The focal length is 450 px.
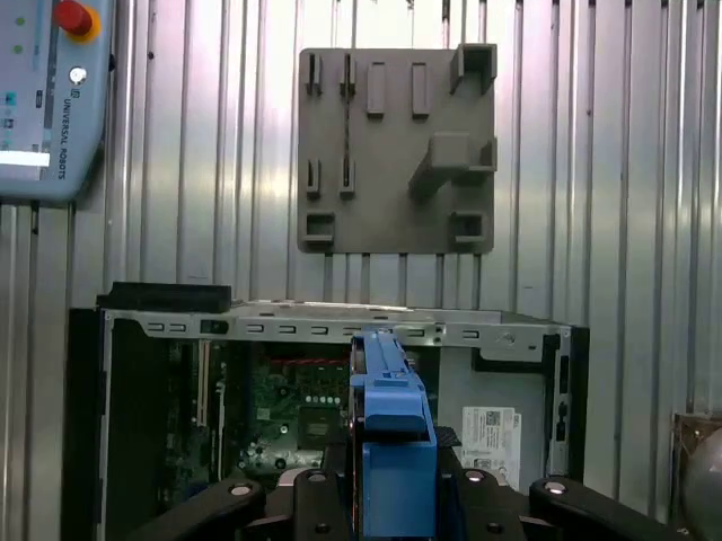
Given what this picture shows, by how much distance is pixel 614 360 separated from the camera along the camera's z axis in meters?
0.485

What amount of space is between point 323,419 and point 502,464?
0.652 feet

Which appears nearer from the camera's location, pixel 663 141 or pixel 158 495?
pixel 158 495

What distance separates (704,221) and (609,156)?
4.98 inches

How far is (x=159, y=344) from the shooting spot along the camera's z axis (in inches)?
17.00

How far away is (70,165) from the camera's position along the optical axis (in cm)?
44.6

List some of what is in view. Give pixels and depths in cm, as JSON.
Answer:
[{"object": "disk", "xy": [392, 395], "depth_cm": 12.9}, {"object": "teach pendant", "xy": [45, 91], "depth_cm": 45.0}]

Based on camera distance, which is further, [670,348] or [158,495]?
[670,348]

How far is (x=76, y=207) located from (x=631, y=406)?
2.115 feet

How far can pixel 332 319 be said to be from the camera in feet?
1.035

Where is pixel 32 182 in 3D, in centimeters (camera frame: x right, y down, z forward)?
(-33.0, -9.5, 44.7)

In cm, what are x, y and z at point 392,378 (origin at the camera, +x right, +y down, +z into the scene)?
(1.1, 3.3, 14.6)

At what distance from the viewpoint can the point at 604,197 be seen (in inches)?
19.16

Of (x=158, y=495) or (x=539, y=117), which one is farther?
(x=539, y=117)

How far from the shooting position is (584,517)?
0.322 ft

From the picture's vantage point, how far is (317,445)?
0.462 m

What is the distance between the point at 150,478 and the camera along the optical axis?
0.419m

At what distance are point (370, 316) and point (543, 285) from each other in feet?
0.749
